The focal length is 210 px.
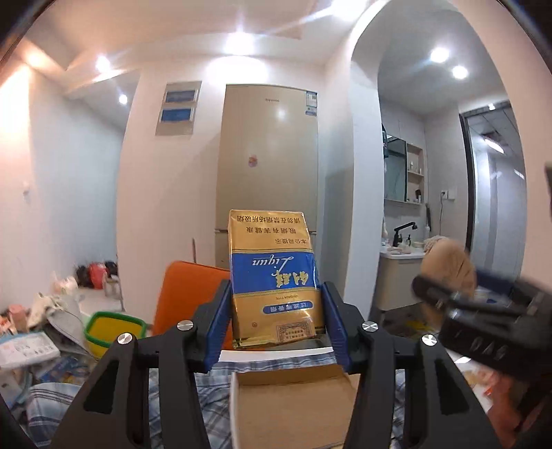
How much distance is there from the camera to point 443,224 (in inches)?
62.53

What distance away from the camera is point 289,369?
1.129 ft

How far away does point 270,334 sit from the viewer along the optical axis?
0.090m

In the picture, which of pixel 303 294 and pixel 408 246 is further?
pixel 408 246

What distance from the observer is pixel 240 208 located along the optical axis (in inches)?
40.51

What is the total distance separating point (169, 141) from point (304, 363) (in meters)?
1.640

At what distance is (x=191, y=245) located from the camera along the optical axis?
1489 mm

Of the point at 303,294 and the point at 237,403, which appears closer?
the point at 303,294

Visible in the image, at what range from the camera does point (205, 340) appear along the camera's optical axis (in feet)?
0.224

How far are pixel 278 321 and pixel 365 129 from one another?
1414 millimetres

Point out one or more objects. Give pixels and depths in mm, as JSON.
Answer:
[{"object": "open brown cardboard box", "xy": [293, 397], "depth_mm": 305}, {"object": "tall beige fridge", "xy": [269, 155], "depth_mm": 1027}, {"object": "gold-and-blue foil-wrapped cigarette pack", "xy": [274, 280], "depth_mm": 106}]

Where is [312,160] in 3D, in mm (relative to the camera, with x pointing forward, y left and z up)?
(1067, -197, 367)

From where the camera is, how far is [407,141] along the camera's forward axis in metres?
1.710

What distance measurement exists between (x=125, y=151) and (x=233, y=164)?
111.7cm

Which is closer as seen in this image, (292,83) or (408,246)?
(292,83)

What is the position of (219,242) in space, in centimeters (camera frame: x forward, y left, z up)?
(103.2, 27.2, -6.1)

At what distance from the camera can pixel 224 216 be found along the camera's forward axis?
102.0cm

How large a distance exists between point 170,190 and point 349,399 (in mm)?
1588
